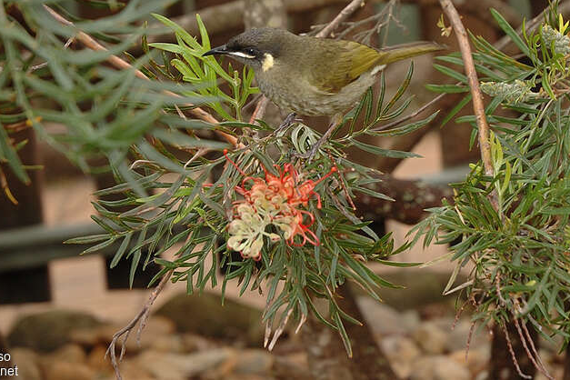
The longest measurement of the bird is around 206 millimetres.
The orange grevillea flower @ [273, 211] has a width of 84 millimetres.
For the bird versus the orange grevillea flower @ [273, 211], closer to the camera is the orange grevillea flower.
